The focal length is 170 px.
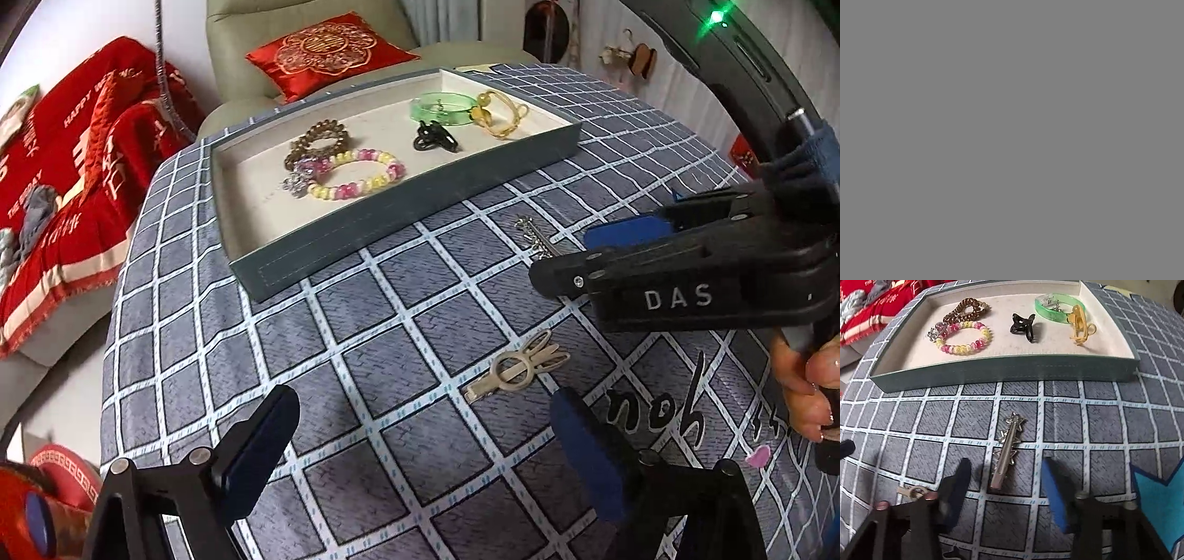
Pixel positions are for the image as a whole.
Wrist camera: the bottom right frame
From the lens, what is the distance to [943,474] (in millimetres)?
130

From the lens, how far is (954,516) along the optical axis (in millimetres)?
71

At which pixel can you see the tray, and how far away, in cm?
[1004,372], 15.1 cm

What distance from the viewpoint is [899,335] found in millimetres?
193

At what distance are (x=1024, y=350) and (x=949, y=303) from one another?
0.21 metres

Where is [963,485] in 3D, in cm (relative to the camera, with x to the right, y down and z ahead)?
(-2.8, 3.8, 9.5)

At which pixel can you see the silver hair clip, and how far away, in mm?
(1008, 448), 130 mm

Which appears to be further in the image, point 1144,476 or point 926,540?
point 1144,476

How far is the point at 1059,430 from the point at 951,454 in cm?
9.1

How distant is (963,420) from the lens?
15.1 cm

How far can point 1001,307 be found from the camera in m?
0.23

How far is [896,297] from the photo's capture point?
2.123 feet

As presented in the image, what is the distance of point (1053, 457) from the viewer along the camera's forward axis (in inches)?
5.10

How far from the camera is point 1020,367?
0.472 ft

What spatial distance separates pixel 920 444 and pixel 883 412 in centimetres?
7.8

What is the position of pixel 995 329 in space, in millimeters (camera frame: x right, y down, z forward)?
(-21, -115, 199)

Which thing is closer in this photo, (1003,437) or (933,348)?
(1003,437)

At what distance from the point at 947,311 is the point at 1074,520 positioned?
0.32m

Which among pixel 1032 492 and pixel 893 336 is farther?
pixel 893 336
